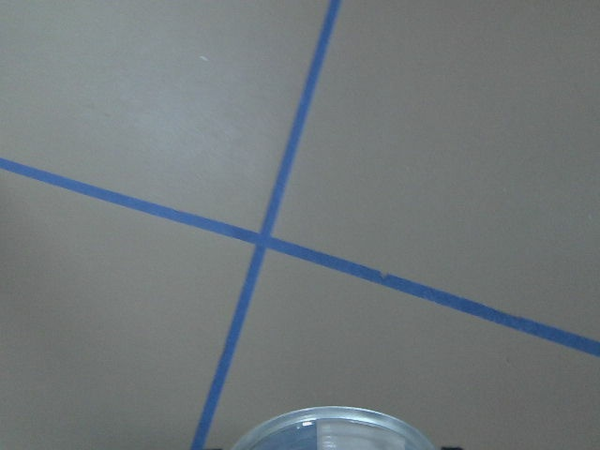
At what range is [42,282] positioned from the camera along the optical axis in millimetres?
403

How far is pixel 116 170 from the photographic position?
0.413 meters

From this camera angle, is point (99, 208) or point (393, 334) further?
point (99, 208)

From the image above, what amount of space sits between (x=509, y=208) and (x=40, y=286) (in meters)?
0.423

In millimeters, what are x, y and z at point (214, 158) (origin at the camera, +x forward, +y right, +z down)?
(401, -79, -63)

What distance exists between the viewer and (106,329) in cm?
38.6

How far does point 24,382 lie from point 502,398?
40.5 centimetres

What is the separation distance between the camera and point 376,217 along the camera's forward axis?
37.8 cm

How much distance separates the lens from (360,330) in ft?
1.185

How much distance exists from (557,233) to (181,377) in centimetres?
33.4

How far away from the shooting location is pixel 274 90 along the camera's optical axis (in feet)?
1.333

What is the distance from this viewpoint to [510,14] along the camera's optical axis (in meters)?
0.396

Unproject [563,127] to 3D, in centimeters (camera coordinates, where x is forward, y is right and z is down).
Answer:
(37.0, 22.5, -8.4)

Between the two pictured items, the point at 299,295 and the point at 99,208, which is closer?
the point at 299,295

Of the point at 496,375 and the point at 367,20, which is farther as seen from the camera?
the point at 367,20

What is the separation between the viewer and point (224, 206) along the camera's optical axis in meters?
0.390

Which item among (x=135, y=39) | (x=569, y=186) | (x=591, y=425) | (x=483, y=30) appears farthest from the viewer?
(x=135, y=39)

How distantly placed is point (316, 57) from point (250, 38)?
7.0cm

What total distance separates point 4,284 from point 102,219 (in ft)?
0.367

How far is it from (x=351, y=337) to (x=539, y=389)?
14.8cm

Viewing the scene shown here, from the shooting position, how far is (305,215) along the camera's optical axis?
386 millimetres

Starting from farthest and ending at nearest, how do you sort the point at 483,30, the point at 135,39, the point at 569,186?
the point at 135,39
the point at 483,30
the point at 569,186

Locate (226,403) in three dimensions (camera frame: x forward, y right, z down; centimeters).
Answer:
(36.6, -6.2, 14.9)
